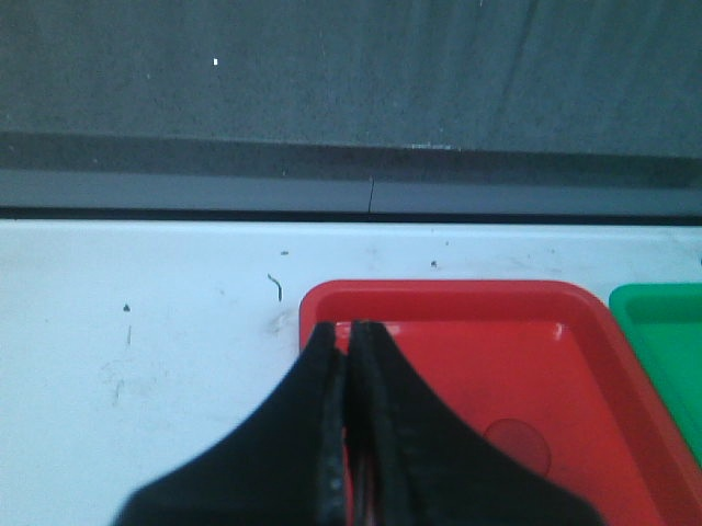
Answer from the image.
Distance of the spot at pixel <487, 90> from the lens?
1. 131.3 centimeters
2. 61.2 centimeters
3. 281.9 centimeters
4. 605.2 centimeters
2. 61.2 centimeters
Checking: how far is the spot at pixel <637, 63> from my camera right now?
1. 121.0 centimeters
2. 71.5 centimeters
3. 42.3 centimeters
2. 71.5 centimeters
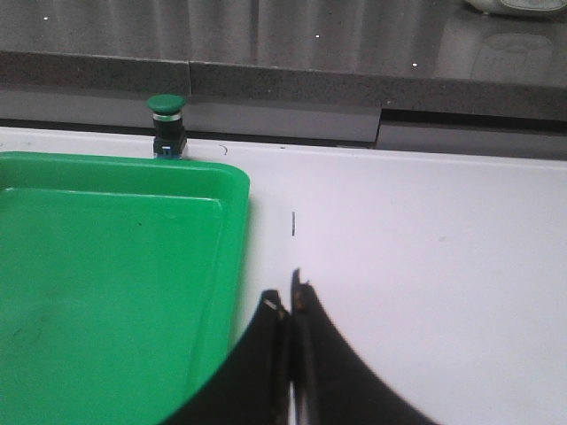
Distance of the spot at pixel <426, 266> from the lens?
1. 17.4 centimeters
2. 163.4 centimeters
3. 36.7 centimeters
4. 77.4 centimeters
3. 36.7 centimeters
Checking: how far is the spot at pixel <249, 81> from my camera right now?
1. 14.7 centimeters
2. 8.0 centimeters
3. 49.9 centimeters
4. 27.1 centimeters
3. 49.9 centimeters
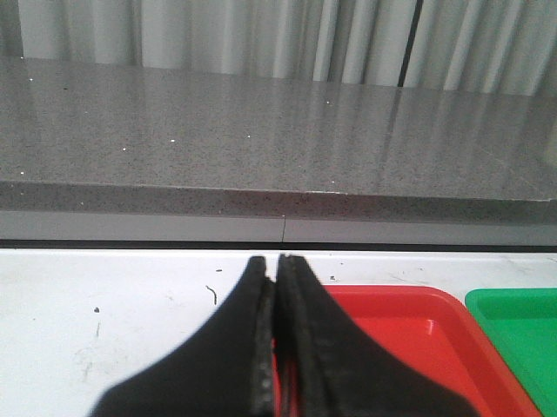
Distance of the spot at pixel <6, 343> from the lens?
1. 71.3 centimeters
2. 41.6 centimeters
2. 41.6 centimeters
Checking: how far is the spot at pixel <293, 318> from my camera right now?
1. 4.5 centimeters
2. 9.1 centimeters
2. 9.1 centimeters
